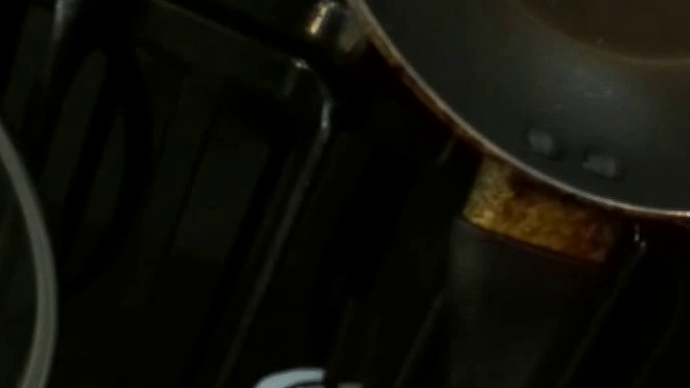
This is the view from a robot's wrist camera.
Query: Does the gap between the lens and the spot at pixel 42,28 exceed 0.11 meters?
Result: Yep
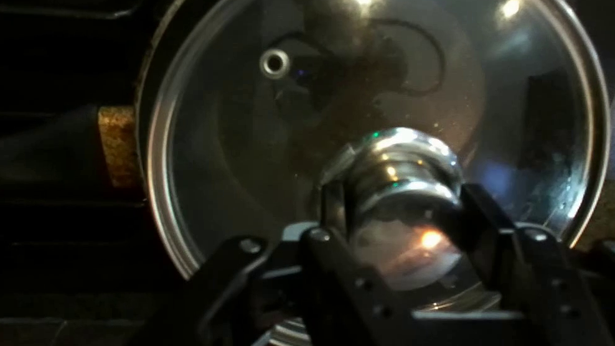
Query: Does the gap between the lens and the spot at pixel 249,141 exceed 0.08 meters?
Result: Yep
